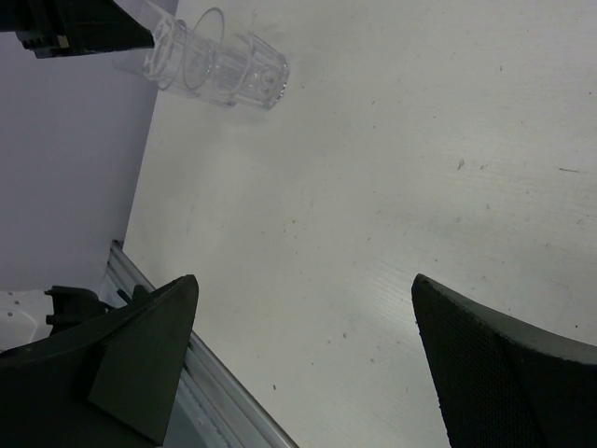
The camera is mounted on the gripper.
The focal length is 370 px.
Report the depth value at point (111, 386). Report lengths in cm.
8.2 centimetres
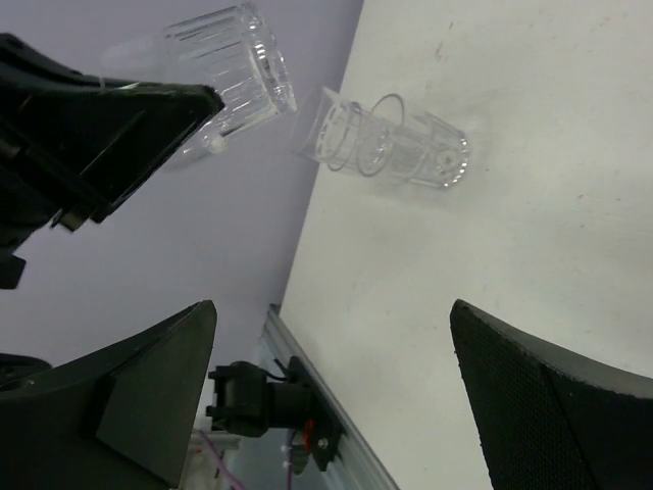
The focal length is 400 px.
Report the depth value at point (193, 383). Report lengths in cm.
12.3 centimetres
